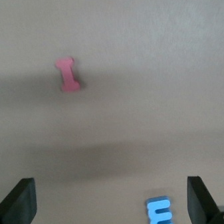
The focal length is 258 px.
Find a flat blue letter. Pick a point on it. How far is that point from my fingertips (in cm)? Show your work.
Where the fingertips would meet: at (112, 181), depth ≈ 16.4 cm
Flat blue letter: at (160, 215), depth ≈ 27.2 cm
Ahead = object depth - fingertip depth = 27.2 - 16.4 = 10.8 cm
Right of the fingertips ≈ 4.4 cm
Down from the fingertips ≈ 7.6 cm
Total distance = √(ahead² + right² + down²) = √(10.8² + 4.4² + 7.6²) = 13.9 cm
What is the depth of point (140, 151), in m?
0.268
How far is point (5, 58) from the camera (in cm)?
24.7
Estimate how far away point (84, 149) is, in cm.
26.4
